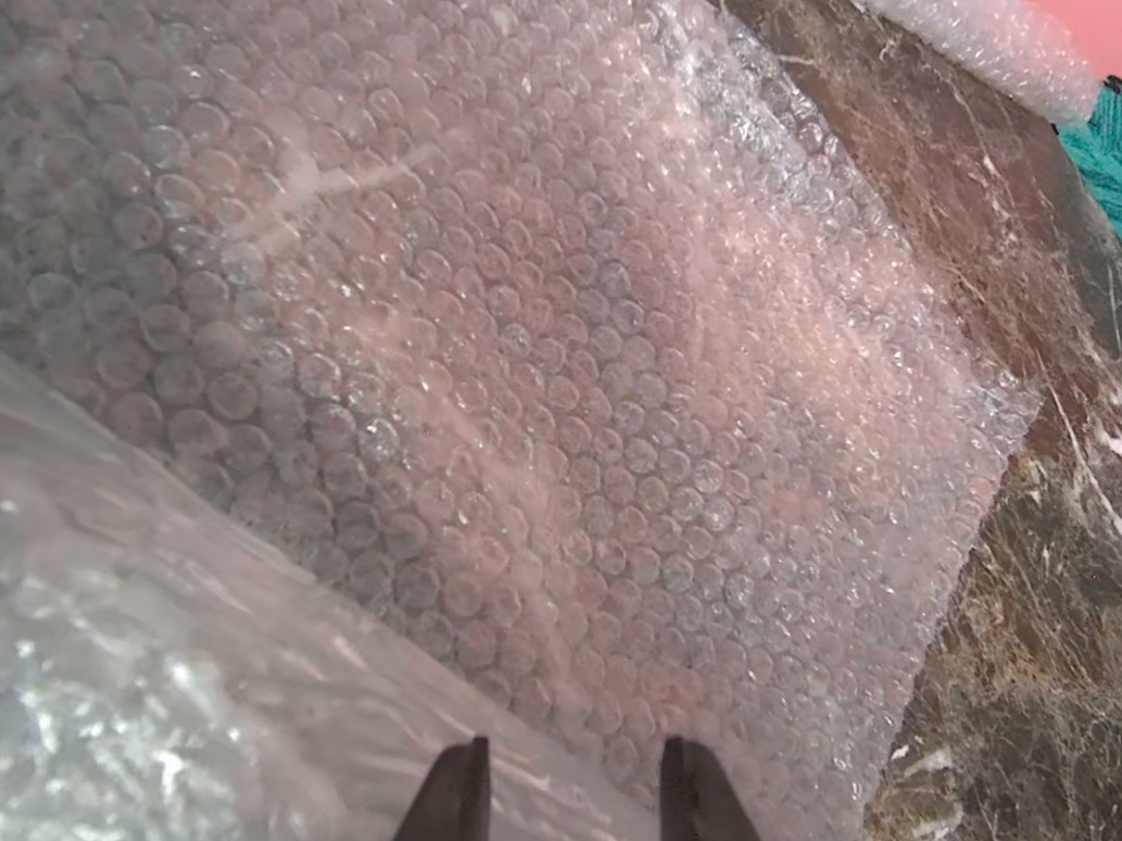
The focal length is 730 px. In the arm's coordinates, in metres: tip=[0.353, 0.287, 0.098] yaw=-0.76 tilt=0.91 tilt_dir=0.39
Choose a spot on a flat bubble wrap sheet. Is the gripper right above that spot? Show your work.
Flat bubble wrap sheet: at (439, 264)
Going straight down, the gripper lands at: (401, 725)
Offset right in the picture ≈ -0.001 m
Offset up in the picture ≈ 0.104 m
Picture right, in the arm's axes = (cos(yaw), sin(yaw)) = (cos(-0.76), sin(-0.76)) = (0.725, -0.689)
Picture up, in the arm's axes = (-sin(yaw), cos(yaw)) = (0.689, 0.725)
Move = offset right × picture right + offset up × picture up = -0.001 × (0.725, -0.689) + 0.104 × (0.689, 0.725) = (0.071, 0.076) m
New position = tip + move = (0.353, 0.287) + (0.071, 0.076) = (0.424, 0.363) m
Length of the move = √(0.071² + 0.076²) = 0.104 m
Lined up (within 0.02 m)? 0.104 ≥ 0.02, so no
